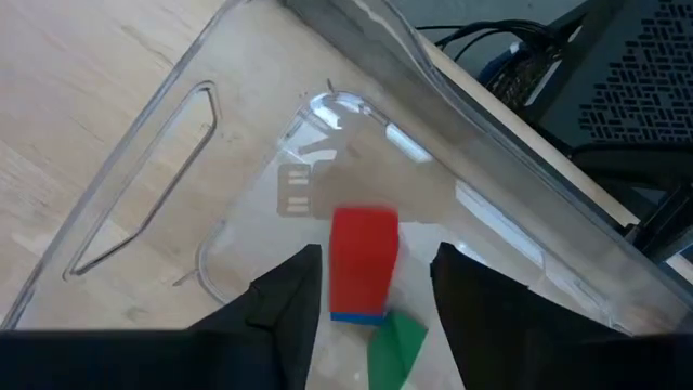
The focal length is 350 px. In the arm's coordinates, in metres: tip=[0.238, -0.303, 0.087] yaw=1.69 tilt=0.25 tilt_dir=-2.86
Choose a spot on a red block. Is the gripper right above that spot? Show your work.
Red block: at (363, 261)
Spot straight below the gripper: (373, 216)
Gap right in the picture ≈ -0.005 m
Gap up in the picture ≈ -0.023 m
Picture right, in the arm's axes = (cos(yaw), sin(yaw)) = (cos(1.69), sin(1.69)) = (-0.119, 0.993)
Picture up, in the arm's axes = (-sin(yaw), cos(yaw)) = (-0.993, -0.119)
Move = gap right × picture right + gap up × picture up = -0.005 × (-0.119, 0.993) + (-0.023) × (-0.993, -0.119) = (0.023, -0.002) m
New position = tip + move = (0.238, -0.303) + (0.023, -0.002) = (0.261, -0.305) m
Length of the move = √(0.023² + (-0.002)²) = 0.023 m
Lined up (within 0.02 m)? 0.023 ≥ 0.02, so no
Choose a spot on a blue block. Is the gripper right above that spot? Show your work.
Blue block: at (352, 317)
Spot straight below the gripper: (373, 216)
Gap right in the picture ≈ -0.011 m
Gap up in the picture ≈ -0.060 m
Picture right, in the arm's axes = (cos(yaw), sin(yaw)) = (cos(1.69), sin(1.69)) = (-0.119, 0.993)
Picture up, in the arm's axes = (-sin(yaw), cos(yaw)) = (-0.993, -0.119)
Move = gap right × picture right + gap up × picture up = -0.011 × (-0.119, 0.993) + (-0.060) × (-0.993, -0.119) = (0.061, -0.004) m
New position = tip + move = (0.238, -0.303) + (0.061, -0.004) = (0.299, -0.307) m
Length of the move = √(0.061² + (-0.004)²) = 0.061 m
Lined up (within 0.02 m)? 0.061 ≥ 0.02, so no
